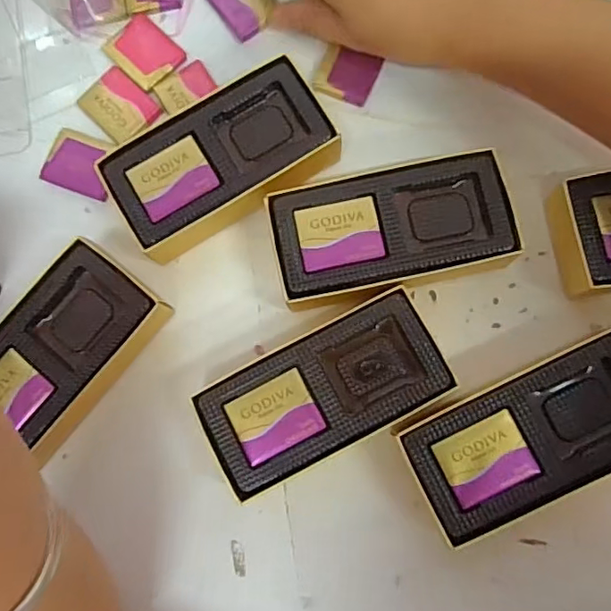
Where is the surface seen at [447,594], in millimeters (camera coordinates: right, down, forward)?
(68, 139, 265)

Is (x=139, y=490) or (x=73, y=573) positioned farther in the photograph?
(x=139, y=490)

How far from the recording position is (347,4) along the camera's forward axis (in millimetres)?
270

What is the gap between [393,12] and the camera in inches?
10.45

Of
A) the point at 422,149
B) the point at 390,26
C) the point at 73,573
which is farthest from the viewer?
the point at 422,149

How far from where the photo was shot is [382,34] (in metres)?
0.272

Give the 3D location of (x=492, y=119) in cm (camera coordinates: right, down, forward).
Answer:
(10.1, -10.0, 29.6)

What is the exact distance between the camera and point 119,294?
0.269 meters

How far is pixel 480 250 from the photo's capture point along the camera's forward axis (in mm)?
264

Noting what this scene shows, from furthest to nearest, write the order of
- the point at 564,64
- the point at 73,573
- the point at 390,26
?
the point at 390,26, the point at 564,64, the point at 73,573

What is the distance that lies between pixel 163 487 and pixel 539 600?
0.192 metres

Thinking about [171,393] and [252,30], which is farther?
[252,30]

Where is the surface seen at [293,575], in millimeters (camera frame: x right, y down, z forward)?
(-6, 134, 272)

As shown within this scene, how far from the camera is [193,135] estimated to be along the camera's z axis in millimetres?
279

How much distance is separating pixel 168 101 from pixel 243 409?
6.98 inches

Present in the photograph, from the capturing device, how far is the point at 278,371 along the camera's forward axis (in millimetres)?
259

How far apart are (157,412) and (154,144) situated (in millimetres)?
137

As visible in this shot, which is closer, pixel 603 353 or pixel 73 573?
pixel 73 573

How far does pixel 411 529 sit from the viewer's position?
0.889 ft

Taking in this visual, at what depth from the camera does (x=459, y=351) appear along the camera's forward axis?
282 millimetres

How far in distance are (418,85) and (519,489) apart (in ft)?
0.706

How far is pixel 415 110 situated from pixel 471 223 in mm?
80

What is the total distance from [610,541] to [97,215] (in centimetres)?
31.3
